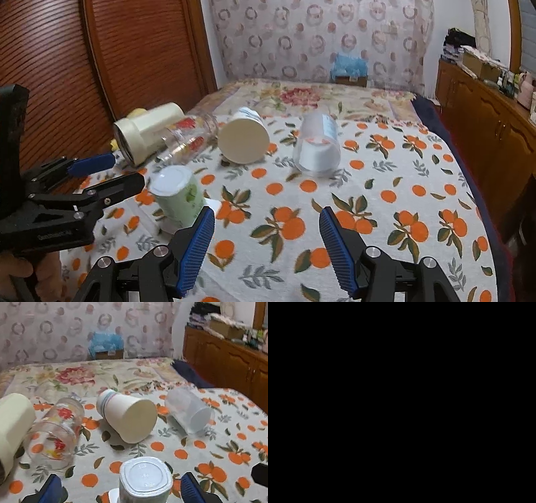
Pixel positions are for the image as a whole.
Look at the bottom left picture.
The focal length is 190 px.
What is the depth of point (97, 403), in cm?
31.4
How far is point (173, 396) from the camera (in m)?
0.32
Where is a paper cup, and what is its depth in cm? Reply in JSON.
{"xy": [128, 415], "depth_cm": 25.5}
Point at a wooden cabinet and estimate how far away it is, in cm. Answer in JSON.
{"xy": [260, 373], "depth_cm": 114.1}
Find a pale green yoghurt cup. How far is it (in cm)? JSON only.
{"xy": [145, 491], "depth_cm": 15.2}
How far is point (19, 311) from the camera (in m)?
1.53
